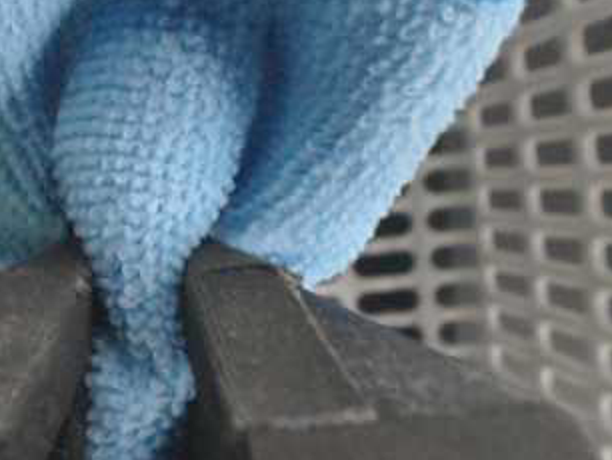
What's the distance from my viewpoint to the blue cloth at (171, 33)? Round it. Don't use digits. Fourteen centimetres
depth check: the point at (39, 71) vs the point at (597, 135), which is farther The point at (597, 135)
Please give distance of the blue cloth at (171, 33) from the point at (33, 115). Round it. Don't use digits. Two centimetres
Check which of the point at (145, 65) and the point at (503, 261) is farther from the camera. The point at (503, 261)
Depth check: is the point at (449, 201) in front of the point at (33, 115) from the camera's point of view? Yes or no? No
What's the depth of the point at (511, 171) in this frame? Round it. Don't use digits. Forty-four centimetres
